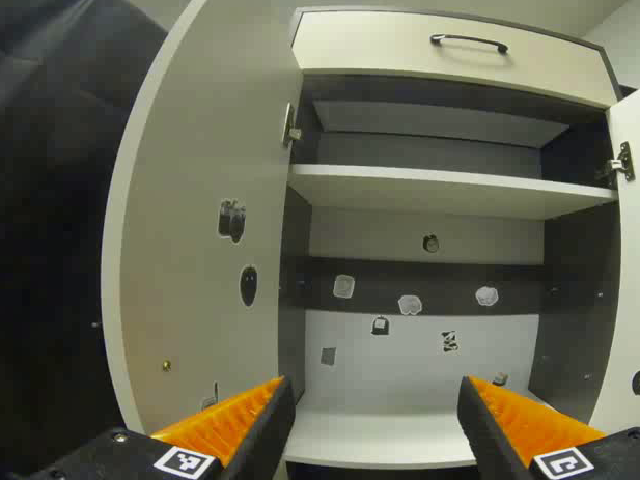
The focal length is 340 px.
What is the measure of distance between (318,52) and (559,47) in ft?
1.316

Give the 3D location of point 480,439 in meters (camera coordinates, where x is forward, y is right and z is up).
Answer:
(0.091, 0.055, -0.085)

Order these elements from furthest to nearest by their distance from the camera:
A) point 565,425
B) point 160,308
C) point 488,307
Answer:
point 488,307
point 160,308
point 565,425

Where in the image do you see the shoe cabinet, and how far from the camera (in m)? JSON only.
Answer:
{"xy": [441, 190], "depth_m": 0.424}

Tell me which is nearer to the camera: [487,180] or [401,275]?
[487,180]

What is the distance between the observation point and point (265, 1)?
0.233 meters

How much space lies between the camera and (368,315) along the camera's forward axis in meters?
0.621

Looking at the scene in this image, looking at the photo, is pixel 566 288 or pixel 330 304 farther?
pixel 330 304

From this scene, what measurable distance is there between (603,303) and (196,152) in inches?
21.08

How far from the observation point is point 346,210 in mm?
631

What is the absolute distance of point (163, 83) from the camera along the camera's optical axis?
0.142 metres

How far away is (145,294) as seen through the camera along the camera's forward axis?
153 mm

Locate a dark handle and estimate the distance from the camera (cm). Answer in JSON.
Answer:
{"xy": [502, 48], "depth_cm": 36.4}

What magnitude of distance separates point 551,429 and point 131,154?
0.214 m

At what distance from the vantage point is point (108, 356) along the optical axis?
132 mm

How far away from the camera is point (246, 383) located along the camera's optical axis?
291 mm

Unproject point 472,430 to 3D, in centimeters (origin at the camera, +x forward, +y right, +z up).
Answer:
(10.1, 5.7, -8.8)

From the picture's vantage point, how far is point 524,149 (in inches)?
23.20

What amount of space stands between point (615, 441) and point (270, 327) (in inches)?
14.19
